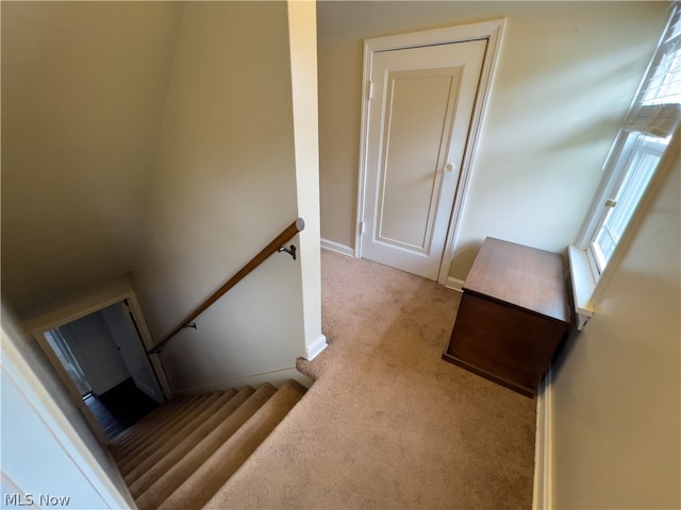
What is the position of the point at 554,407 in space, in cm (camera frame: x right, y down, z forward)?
(103, 73, 133)

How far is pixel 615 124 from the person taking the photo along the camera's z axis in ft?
4.99

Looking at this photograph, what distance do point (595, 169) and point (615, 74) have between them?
483 mm

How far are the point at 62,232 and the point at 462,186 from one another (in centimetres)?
282

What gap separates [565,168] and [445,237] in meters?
0.88

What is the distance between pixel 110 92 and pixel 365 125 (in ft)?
5.47

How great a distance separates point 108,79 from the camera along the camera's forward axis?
128 cm

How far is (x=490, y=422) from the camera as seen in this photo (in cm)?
139

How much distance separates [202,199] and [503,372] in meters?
1.99

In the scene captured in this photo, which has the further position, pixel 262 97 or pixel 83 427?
pixel 83 427

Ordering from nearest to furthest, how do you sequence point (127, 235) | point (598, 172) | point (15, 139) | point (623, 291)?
1. point (623, 291)
2. point (15, 139)
3. point (598, 172)
4. point (127, 235)

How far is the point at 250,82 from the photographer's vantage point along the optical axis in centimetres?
114

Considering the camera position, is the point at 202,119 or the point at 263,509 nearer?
the point at 263,509

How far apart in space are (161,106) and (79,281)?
76.1 inches

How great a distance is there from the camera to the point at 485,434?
4.39 ft

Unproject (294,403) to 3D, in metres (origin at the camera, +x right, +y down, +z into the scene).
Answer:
(-0.28, 0.89, 1.65)

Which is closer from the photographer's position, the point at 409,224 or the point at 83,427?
the point at 83,427

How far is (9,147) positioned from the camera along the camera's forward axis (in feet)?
4.11

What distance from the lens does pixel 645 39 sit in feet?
4.44

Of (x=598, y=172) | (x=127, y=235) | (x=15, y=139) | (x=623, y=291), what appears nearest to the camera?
(x=623, y=291)

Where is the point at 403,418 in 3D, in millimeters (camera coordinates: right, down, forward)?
(322, 831, 1406)

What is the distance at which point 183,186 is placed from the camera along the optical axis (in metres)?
1.69

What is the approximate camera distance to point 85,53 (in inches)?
45.3
